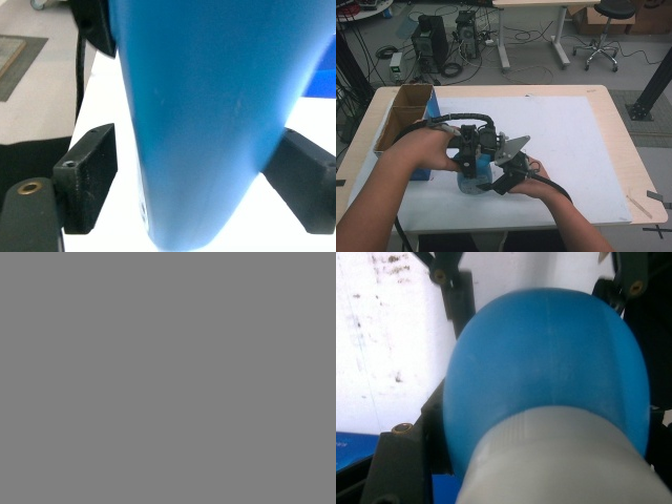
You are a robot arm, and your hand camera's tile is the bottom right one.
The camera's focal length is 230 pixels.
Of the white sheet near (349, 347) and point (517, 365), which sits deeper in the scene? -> The white sheet near (349, 347).
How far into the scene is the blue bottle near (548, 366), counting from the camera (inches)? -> Around 3.0 in.
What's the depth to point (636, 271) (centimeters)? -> Around 9.5 cm.
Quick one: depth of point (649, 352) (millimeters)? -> Around 332 mm.
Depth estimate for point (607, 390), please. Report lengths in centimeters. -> Around 7.5 cm.
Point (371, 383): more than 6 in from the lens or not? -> Yes.
